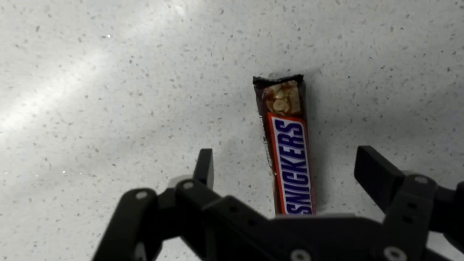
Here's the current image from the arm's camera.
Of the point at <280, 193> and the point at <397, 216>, the point at <397, 216> is higher.
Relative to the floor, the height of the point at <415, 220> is twelve centimetres.
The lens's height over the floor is nineteen centimetres.
